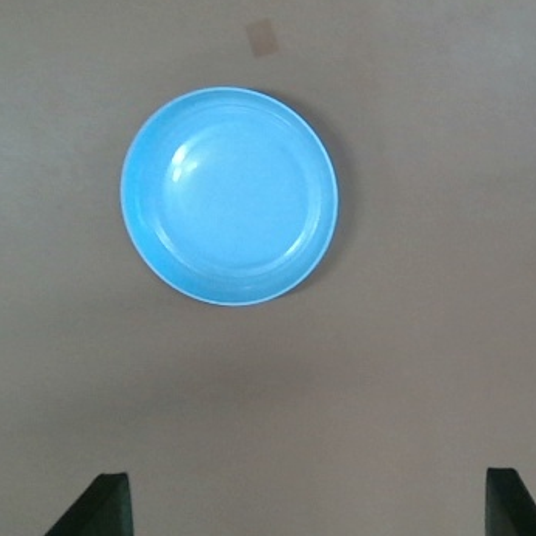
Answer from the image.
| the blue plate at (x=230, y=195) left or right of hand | Left |
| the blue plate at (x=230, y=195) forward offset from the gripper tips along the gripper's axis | 40.5 centimeters |
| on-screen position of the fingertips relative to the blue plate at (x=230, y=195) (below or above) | Below |
